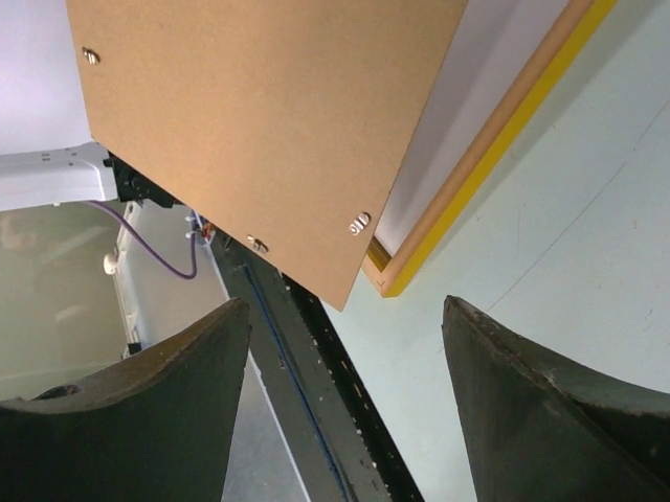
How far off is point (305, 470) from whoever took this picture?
0.490 metres
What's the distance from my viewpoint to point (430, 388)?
0.359 metres
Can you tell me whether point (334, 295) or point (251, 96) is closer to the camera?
point (251, 96)
